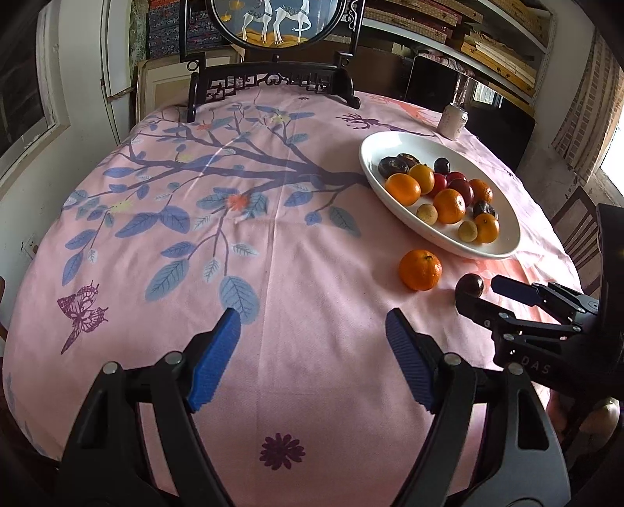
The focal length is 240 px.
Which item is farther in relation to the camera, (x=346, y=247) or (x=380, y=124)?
(x=380, y=124)

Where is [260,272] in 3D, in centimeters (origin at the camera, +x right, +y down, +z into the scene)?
(-4.1, 2.0, 18.7)

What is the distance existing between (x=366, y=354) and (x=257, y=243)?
126mm

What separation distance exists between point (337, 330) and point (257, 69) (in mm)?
518

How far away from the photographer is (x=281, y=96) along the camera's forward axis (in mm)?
475

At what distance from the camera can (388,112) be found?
520 mm

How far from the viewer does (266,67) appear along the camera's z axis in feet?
1.324

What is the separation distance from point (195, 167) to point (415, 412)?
343 mm

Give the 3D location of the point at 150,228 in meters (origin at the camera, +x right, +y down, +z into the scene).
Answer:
(-0.160, -0.018, 0.199)

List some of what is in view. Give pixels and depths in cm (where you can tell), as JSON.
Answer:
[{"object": "dark cherry", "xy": [470, 283], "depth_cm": 18.0}, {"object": "white plate", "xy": [448, 242], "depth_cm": 19.6}, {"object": "wooden chair", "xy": [577, 226]}, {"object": "mandarin", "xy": [420, 269], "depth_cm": 18.3}]

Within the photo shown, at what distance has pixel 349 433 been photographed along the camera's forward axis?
0.117 metres

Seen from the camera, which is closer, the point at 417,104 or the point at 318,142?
the point at 318,142

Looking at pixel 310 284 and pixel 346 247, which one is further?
pixel 346 247

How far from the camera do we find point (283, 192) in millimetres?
252

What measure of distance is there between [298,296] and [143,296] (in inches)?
5.01

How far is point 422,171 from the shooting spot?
0.249 m

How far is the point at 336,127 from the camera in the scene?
14.52 inches

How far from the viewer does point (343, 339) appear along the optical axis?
0.532 feet
